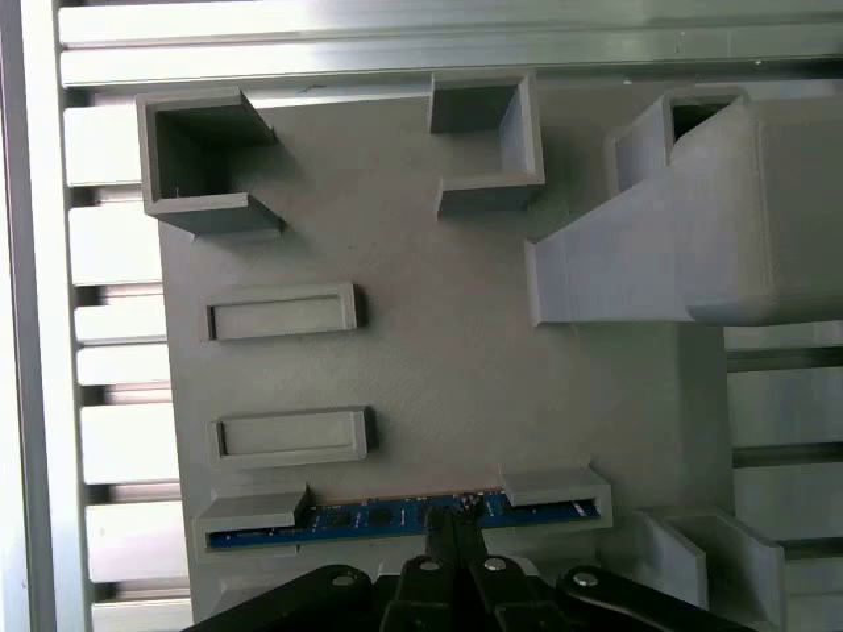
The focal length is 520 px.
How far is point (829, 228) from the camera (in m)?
0.064
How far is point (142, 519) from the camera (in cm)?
20.6
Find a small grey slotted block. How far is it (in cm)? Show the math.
Pixel: (191, 131)
Endpoints: (204, 91), (214, 233)
Size in the image = sqrt((214 - 204)^2 + (233 - 91)^2) = 142 px
Actual size: about 4.8 cm
Depth = focal length * actual size / size in the image = 520 * 4.8 / 142 = 17.6 cm
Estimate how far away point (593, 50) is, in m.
0.209
